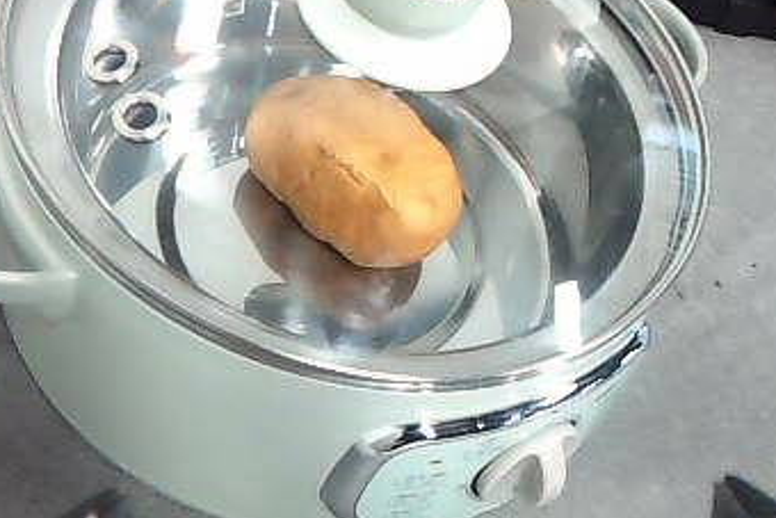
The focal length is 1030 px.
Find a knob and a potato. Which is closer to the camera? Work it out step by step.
Knob: at (528, 473), depth ≈ 33.7 cm
Potato: at (345, 154), depth ≈ 38.1 cm
Comparison: 33.7 < 38.1
Closer to the camera: knob
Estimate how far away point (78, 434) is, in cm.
39.8
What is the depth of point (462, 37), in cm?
31.8
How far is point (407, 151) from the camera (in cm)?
38.8
